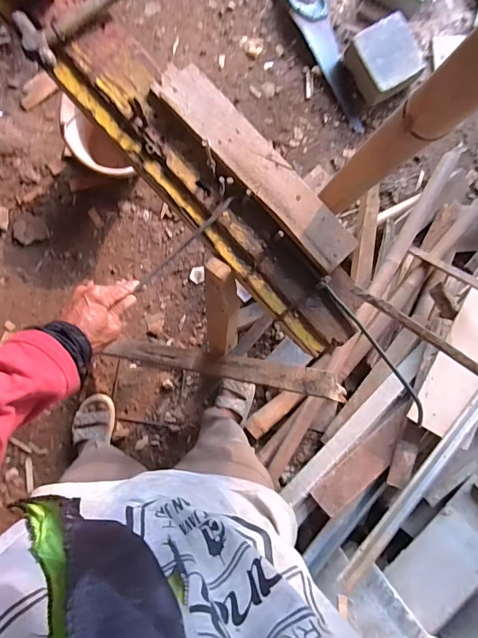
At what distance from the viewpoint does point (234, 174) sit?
1.713ft

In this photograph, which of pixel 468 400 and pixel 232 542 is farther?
pixel 468 400

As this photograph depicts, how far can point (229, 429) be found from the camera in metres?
0.88

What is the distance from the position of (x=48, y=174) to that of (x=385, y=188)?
3.814 feet

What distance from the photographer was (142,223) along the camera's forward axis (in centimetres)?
136.3

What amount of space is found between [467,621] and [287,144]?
1.61m

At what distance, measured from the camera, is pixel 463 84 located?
388 mm

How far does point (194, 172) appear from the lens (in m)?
0.54

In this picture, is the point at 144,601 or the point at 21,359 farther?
the point at 21,359

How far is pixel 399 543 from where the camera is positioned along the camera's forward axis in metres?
1.26

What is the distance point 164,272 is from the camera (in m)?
1.37

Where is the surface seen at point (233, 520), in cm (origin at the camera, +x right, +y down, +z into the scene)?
(-0.6, 21.2, 42.4)

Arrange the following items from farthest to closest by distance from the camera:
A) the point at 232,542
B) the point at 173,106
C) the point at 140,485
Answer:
the point at 173,106 > the point at 140,485 > the point at 232,542

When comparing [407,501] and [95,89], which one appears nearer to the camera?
[95,89]

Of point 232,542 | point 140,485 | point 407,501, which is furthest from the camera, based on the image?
point 407,501

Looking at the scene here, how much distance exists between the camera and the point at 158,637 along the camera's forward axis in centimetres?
9.8

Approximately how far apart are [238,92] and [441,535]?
1588 mm

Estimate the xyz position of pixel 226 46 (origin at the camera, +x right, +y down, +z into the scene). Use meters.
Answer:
(-0.043, -0.960, 1.424)

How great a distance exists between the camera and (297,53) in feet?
4.80

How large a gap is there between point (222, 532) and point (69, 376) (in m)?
0.22

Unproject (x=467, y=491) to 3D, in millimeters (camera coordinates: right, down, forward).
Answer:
(696, 524, 1228)

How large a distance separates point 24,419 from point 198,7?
1.56 meters

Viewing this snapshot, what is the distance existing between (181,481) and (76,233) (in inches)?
42.85
